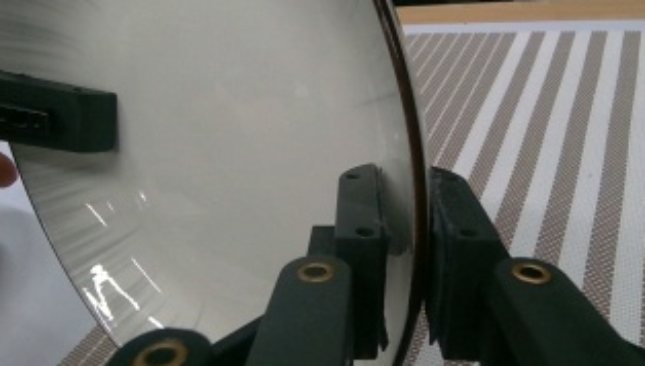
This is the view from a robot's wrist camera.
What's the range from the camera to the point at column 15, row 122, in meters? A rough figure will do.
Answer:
0.16m
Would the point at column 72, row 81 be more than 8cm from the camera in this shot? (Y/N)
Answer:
Y
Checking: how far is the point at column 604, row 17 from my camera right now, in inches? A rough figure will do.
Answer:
14in
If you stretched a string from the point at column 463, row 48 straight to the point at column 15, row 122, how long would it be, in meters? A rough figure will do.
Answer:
0.31m
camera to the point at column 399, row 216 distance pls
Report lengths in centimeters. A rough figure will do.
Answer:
9cm
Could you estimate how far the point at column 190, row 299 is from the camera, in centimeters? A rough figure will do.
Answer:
17cm
